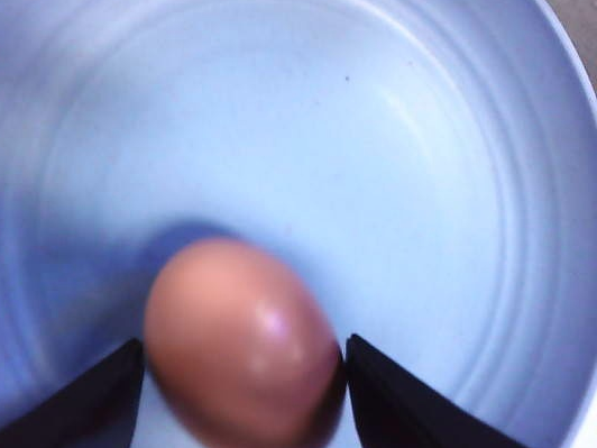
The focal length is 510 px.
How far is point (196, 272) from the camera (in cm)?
11.9
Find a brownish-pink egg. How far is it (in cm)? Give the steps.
Position in the image: (244, 352)
Edge pixels: (168, 402), (318, 308)
Span in the image = sqrt((318 - 168)**2 + (402 - 308)**2) = 177 px
Actual span ~ 4.1 cm
Distance = focal length * actual span / span in the image = 510 * 4.1 / 177 = 11.8 cm
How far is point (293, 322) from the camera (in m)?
0.11
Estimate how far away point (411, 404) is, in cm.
9.0
